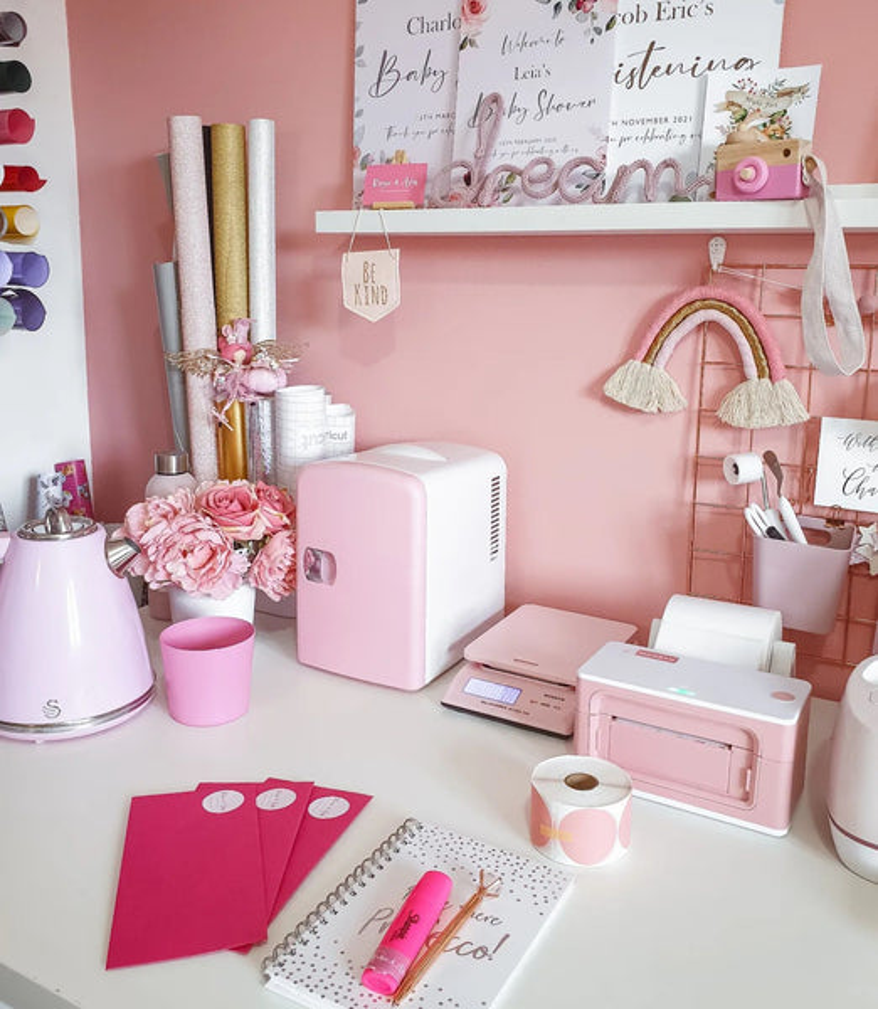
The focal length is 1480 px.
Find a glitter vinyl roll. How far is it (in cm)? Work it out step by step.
Pixel: (195, 285)
Opposite edges: (185, 116), (206, 480)
Apparent size = √((206 - 185)² + (480 - 116)²) = 365 px
Physical size ≈ 42.3 cm
Depth = focal length · physical size / apparent size = 1480 · 42.3 / 365 = 171.5 cm
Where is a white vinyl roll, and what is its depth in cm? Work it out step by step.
Pixel: (261, 229)
Opposite edges: (259, 120), (263, 338)
Apparent size = √((263 - 259)² + (338 - 120)²) = 218 px
Physical size ≈ 25.5 cm
Depth = focal length · physical size / apparent size = 1480 · 25.5 / 218 = 173.1 cm
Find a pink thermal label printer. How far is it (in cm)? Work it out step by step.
Pixel: (697, 732)
Opposite edges: (577, 683), (803, 774)
Apparent size = √((803 - 577)² + (774 - 683)²) = 244 px
Physical size ≈ 22.3 cm
Depth = focal length · physical size / apparent size = 1480 · 22.3 / 244 = 135.3 cm
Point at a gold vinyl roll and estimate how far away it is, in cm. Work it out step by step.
Pixel: (231, 268)
Opposite edges: (227, 123), (234, 476)
Apparent size = √((234 - 227)² + (476 - 123)²) = 353 px
Physical size ≈ 41.2 cm
Depth = focal length · physical size / apparent size = 1480 · 41.2 / 353 = 172.7 cm
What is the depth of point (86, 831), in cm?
134.0
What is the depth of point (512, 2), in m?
1.59
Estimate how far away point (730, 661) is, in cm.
143.1
